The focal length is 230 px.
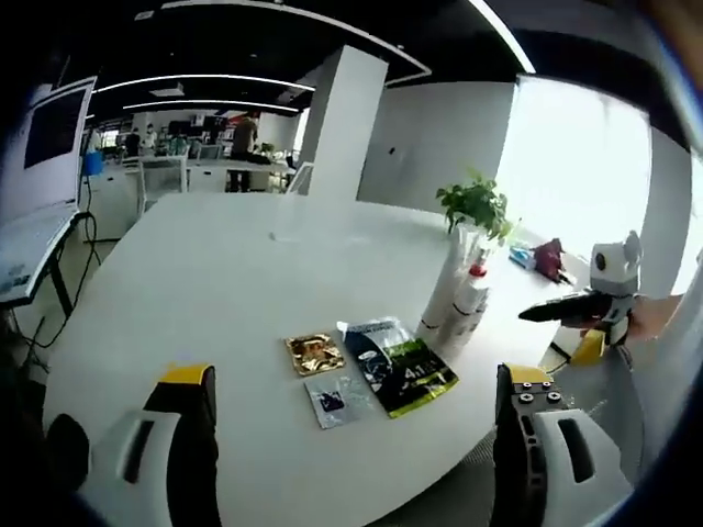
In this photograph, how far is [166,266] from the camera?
0.35 m

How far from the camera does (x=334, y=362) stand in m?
0.27

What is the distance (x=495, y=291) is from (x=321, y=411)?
594mm

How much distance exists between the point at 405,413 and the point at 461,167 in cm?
289.0

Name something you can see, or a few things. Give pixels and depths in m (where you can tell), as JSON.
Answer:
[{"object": "white table", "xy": [198, 286], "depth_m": 0.332}, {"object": "small clear sachet", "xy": [333, 401]}, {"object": "larger dark-green sachet", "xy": [398, 365], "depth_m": 0.282}, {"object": "plant", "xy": [475, 204], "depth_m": 0.941}, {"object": "gold sachet", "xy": [314, 352], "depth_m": 0.280}]

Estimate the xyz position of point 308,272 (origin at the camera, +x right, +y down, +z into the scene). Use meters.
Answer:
(-0.098, 0.019, 0.464)

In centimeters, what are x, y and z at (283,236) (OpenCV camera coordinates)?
(-19.8, -7.3, 61.2)

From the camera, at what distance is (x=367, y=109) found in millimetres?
2615

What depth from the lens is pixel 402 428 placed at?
0.20m

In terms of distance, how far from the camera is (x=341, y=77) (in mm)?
2219

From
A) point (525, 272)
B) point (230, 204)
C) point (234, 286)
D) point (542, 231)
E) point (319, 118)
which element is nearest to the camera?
point (234, 286)

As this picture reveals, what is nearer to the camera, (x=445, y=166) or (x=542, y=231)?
(x=542, y=231)

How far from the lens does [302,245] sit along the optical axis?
0.58 m

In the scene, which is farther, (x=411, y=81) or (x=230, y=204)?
(x=411, y=81)

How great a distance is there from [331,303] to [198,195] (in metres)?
0.89

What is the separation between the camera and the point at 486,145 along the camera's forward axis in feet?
7.05

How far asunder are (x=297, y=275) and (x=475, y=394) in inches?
14.79

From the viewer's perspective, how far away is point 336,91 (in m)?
2.31
